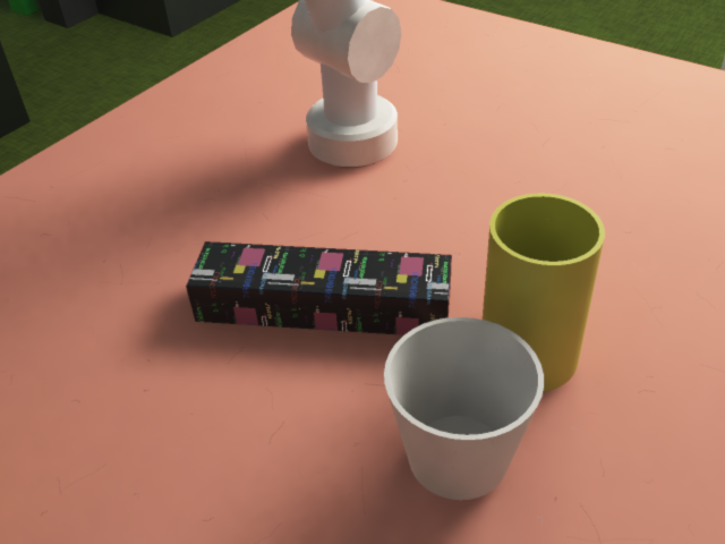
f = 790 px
Find the distance between the box @ column 318, row 288 and the camera. Answer: approx. 54.7 cm
So how far is the mug @ column 544, row 287 from pixel column 452, row 428? Answer: approx. 10.9 cm
How far from the camera would you say the mug @ column 544, row 287 is? Answer: approx. 45.5 cm
Out of pixel column 648, row 41 and the cup @ column 465, row 399, which is closer in? Answer: the cup @ column 465, row 399
distance camera pixel column 569, row 376 Answer: approx. 52.1 cm
